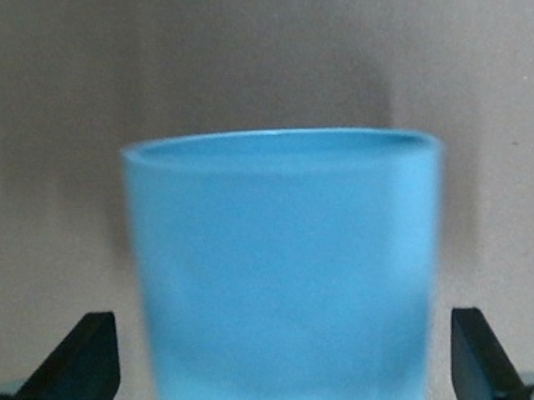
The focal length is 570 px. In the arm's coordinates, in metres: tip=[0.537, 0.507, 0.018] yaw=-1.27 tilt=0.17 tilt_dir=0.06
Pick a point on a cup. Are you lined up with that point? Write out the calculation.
Cup: pixel (283, 280)
Where the gripper would land: (286, 327)
Gap right in the image ≈ 0.000 m
Gap up in the image ≈ 0.019 m
Image right, in the arm's axes = (cos(yaw), sin(yaw)) = (cos(-1.27), sin(-1.27)) = (0.296, -0.955)
Image up, in the arm's axes = (-sin(yaw), cos(yaw)) = (0.955, 0.296)
Move = gap right × image right + gap up × image up = 0.000 × (0.296, -0.955) + 0.019 × (0.955, 0.296) = (0.018, 0.006) m
Target = tip + move = (0.537, 0.507) + (0.018, 0.006) = (0.555, 0.513) m
Distance to move = √(0.018² + 0.006²) = 0.019 m
Lined up (within 0.02 m)? 0.019 < 0.02, so yes
